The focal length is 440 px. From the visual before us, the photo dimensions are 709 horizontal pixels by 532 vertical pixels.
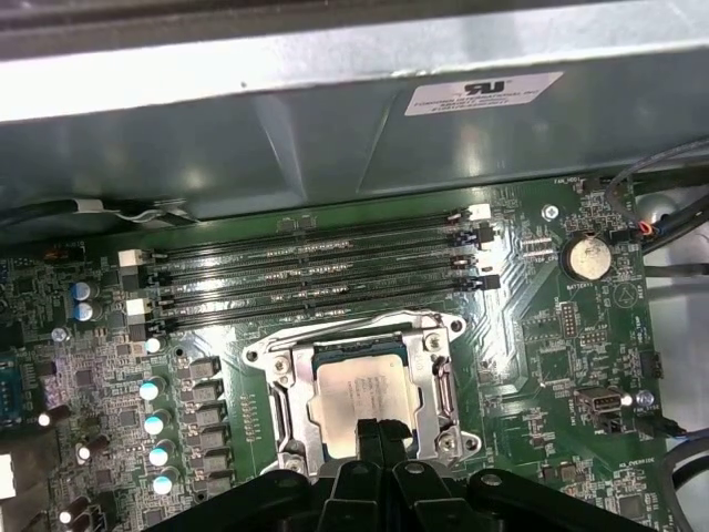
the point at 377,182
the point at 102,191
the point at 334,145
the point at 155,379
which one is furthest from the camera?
the point at 155,379

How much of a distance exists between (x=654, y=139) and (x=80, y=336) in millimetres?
247

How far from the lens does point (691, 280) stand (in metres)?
0.228

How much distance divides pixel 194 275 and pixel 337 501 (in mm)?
129

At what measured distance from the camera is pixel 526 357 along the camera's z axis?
8.13 inches

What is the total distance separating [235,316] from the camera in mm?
197

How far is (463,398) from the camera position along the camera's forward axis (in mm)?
204

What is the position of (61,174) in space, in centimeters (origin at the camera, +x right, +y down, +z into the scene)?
(-8.1, -2.7, 12.1)

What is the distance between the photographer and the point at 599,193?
20.9 centimetres

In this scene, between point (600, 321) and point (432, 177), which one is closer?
point (432, 177)

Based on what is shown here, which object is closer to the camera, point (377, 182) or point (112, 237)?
point (377, 182)

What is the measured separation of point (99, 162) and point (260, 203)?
0.265 ft

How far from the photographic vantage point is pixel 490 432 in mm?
205

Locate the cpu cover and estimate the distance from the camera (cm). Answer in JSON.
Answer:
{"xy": [444, 381], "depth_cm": 19.8}

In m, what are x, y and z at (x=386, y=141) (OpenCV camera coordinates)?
(0.009, -0.035, 0.118)

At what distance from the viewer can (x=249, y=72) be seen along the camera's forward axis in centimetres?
5.1

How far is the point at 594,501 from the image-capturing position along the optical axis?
0.687 feet

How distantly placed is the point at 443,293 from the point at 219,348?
0.105m
